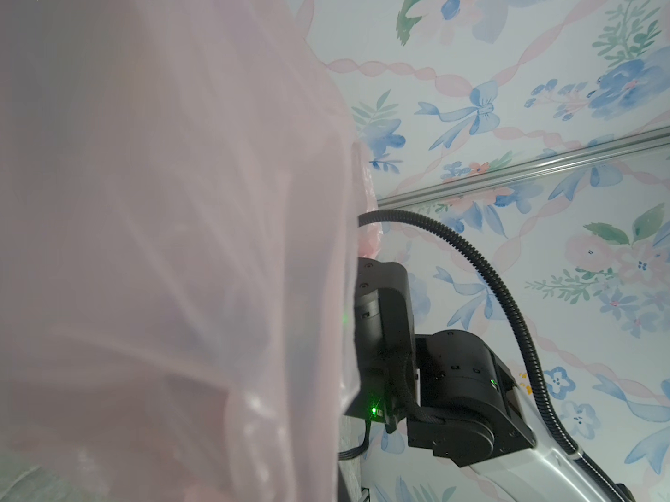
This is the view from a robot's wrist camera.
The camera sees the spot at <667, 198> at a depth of 756 mm.
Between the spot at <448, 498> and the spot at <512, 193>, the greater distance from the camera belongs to the spot at <512, 193>.
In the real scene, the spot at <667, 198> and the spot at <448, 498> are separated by 811 mm, point to point.
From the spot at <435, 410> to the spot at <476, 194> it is 811 mm.
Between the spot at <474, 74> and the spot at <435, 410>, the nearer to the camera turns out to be the spot at <435, 410>.
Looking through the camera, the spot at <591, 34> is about 572 mm away.
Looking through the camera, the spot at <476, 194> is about 916 mm away.
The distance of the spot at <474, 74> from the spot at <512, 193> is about 379 mm.
